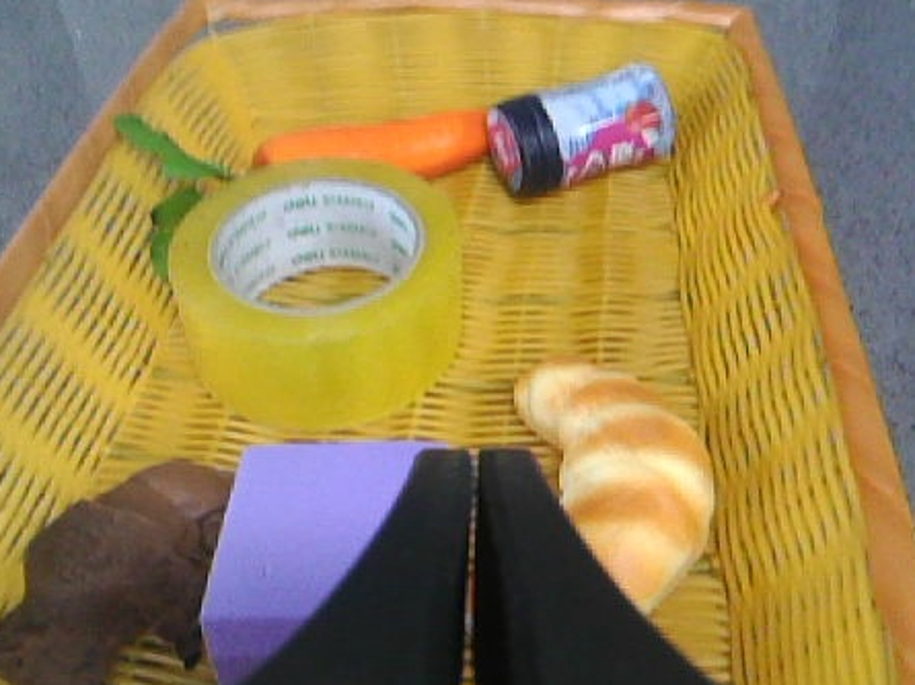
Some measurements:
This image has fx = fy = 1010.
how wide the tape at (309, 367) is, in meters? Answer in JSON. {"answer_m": 0.104}
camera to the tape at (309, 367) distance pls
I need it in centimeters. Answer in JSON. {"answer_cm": 35.9}
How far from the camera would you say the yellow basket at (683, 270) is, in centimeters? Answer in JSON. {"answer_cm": 43.6}
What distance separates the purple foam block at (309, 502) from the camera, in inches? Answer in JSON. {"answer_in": 11.0}
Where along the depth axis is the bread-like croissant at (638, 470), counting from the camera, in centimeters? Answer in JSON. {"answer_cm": 31.1}
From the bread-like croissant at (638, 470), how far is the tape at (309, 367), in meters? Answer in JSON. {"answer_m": 0.122}
